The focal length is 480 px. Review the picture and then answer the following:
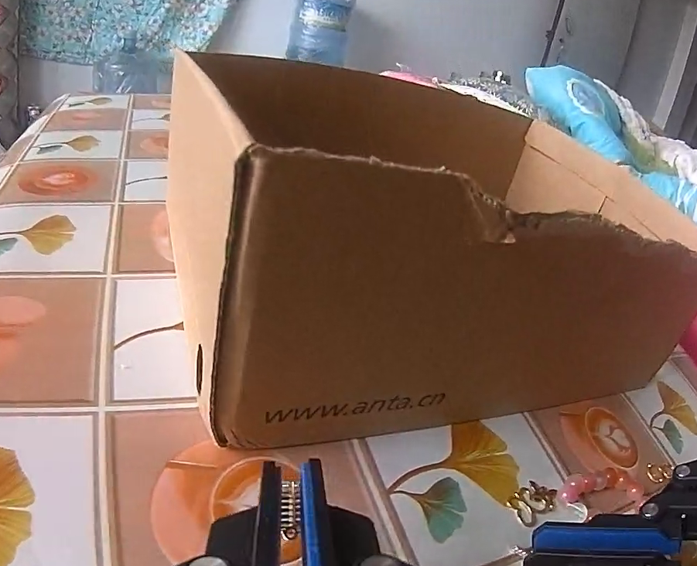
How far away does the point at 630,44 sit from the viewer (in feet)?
8.408

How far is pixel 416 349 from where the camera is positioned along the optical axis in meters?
0.165

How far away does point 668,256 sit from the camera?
0.193 metres

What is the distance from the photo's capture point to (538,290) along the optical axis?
0.557 ft

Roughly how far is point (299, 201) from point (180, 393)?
112mm

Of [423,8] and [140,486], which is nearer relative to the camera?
[140,486]

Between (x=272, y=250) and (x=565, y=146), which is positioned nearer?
(x=272, y=250)

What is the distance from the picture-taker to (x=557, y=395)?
235 millimetres

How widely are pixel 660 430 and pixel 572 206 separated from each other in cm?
18.7

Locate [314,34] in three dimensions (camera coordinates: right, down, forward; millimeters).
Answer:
(-109, -1071, 1836)

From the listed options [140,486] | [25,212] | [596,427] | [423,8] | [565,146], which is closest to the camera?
[140,486]

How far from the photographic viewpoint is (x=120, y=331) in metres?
0.206

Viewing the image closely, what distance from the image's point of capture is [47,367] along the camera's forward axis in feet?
0.569

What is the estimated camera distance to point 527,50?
2364 millimetres

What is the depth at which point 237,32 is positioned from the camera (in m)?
1.873

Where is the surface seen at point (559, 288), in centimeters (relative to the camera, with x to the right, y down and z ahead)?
(8.3, 0.0, 17.4)

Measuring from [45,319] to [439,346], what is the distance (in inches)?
7.14

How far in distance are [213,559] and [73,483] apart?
0.315 feet

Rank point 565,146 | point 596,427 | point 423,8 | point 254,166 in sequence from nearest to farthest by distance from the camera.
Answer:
point 254,166
point 596,427
point 565,146
point 423,8

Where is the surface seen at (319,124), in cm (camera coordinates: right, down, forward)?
(-1.8, -11.6, 33.4)

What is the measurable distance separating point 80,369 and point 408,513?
15.0cm

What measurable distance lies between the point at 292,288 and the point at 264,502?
5.9cm

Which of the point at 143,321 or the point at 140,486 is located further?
the point at 143,321
